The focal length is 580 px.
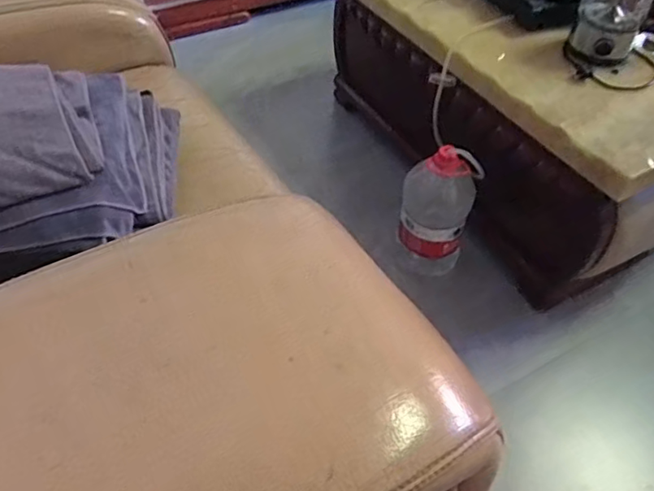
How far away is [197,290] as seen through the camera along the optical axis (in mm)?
647

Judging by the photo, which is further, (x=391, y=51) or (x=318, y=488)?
(x=391, y=51)

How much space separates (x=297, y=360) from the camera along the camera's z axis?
23.50 inches

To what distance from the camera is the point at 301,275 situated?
696 millimetres

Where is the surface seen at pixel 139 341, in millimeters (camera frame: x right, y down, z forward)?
(-189, 96, 596)

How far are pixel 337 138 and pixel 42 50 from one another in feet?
3.504

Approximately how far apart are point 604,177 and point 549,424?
55.9 centimetres

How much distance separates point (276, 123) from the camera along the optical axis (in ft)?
7.037

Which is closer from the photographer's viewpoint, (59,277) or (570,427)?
(59,277)

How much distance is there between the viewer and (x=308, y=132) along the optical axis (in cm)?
210.0

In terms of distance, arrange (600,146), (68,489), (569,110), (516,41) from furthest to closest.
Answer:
(516,41), (569,110), (600,146), (68,489)

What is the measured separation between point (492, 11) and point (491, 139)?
0.387 metres

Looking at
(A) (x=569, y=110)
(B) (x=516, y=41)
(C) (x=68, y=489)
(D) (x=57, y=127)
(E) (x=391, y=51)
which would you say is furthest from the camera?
(E) (x=391, y=51)

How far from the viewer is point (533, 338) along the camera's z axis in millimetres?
1368

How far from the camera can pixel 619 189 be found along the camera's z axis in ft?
3.445

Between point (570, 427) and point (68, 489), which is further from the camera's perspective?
point (570, 427)

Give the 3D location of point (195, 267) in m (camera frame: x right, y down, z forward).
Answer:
(-0.150, 0.024, 0.670)

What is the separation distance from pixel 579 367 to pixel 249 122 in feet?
4.698

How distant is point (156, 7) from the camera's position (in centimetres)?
207.4

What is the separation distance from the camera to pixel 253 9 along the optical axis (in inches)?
92.58

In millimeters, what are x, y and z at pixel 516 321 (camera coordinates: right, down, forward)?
(453, 181, 1391)

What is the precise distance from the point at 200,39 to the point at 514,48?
3.931ft

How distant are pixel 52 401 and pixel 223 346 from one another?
0.535 ft
